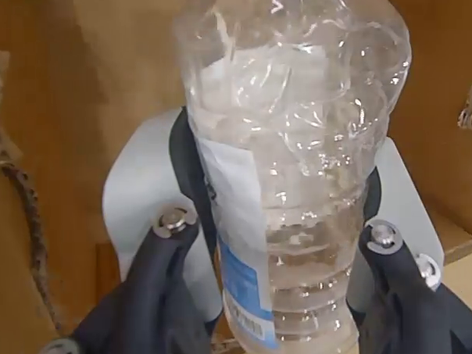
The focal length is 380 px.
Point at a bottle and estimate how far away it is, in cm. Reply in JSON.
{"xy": [287, 98], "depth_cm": 8.7}
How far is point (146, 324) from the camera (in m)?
0.073
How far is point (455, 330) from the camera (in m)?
0.077
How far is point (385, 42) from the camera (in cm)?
8.9
